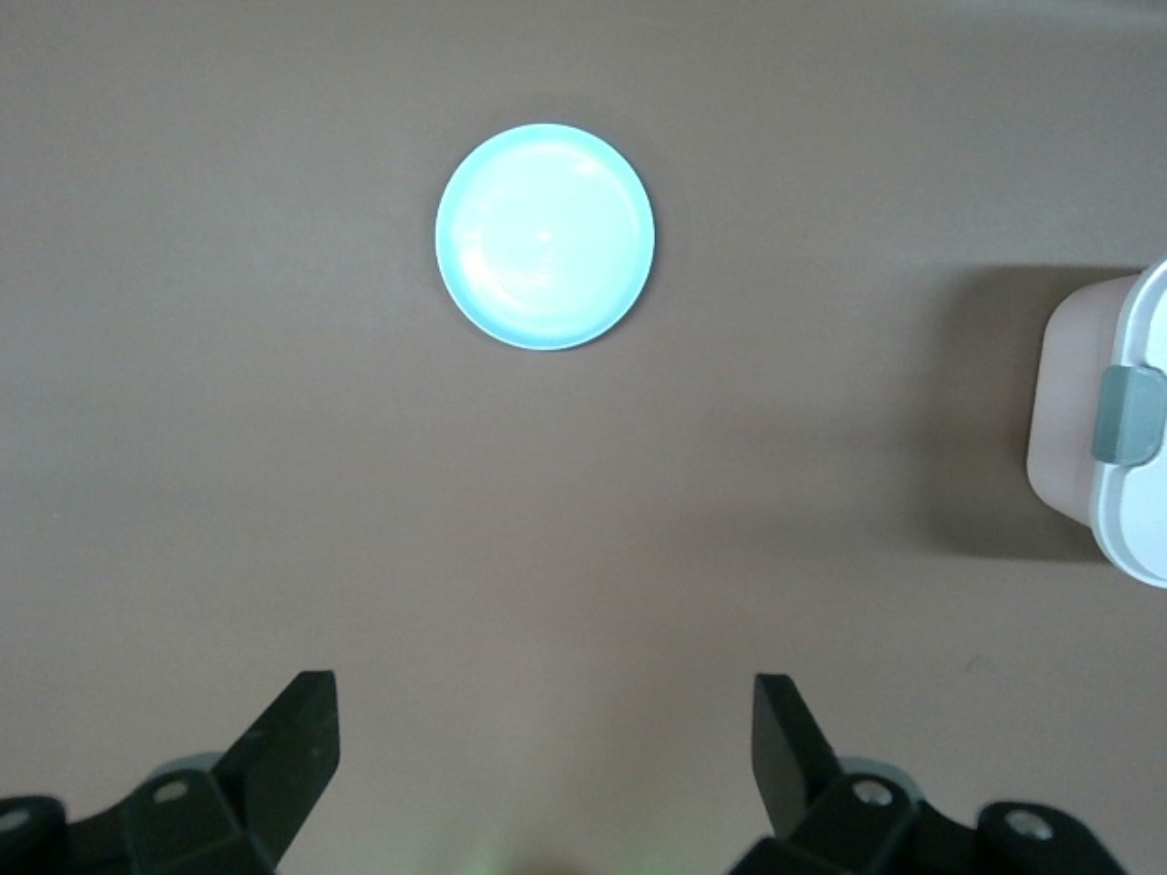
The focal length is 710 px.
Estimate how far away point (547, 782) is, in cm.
69.3
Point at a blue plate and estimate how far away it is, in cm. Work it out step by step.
Location: (544, 236)
Opposite edges: (545, 124), (545, 349)
Size in pixels = 349 - 124 = 225 px
True size: about 18.5 cm
Distance from the camera = focal length * true size / size in pixels = 710 * 18.5 / 225 = 58.4 cm
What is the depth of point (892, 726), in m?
0.666
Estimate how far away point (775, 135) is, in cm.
59.0
